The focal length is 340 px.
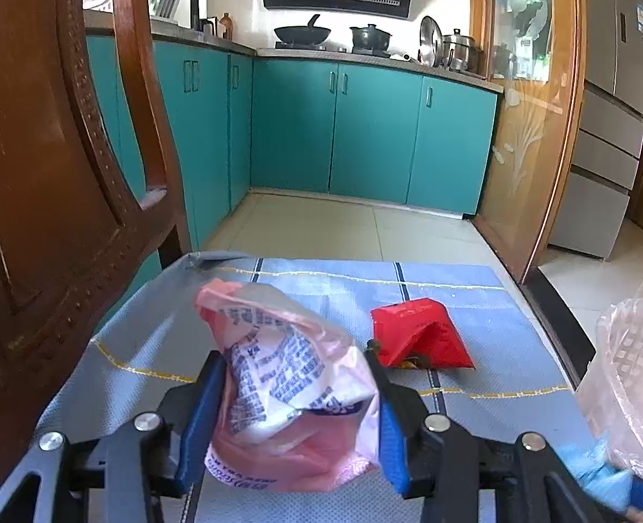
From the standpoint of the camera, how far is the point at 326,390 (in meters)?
0.094

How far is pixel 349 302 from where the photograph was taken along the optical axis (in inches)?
13.02

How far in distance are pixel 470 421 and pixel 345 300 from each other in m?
0.170

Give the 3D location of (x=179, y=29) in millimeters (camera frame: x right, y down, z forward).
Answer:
(-354, -616, 670)

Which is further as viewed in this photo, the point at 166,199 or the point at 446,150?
the point at 446,150

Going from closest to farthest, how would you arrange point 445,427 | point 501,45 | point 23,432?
point 445,427, point 23,432, point 501,45

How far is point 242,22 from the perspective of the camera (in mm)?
1711

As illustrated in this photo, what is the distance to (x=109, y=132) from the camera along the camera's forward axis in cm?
53.9

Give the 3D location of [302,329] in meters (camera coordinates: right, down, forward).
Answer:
(-0.005, 0.020, 0.096)

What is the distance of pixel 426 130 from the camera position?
5.091 ft

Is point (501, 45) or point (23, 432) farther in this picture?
point (501, 45)

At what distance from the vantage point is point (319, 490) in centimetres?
9.9

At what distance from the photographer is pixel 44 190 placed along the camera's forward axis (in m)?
0.144

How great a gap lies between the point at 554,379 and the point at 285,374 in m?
0.281

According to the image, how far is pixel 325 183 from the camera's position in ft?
5.670

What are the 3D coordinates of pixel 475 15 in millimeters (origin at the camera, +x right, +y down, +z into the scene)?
(1010, -1552, 1533)

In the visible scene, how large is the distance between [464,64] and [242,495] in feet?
6.907

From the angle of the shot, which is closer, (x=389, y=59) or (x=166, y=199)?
(x=166, y=199)

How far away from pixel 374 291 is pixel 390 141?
142.9cm

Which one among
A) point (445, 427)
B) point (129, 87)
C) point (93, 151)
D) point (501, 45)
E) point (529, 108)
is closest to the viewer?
point (445, 427)

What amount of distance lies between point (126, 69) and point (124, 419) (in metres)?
0.308

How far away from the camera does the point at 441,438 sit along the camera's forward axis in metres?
0.069

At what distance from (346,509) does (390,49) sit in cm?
216.1
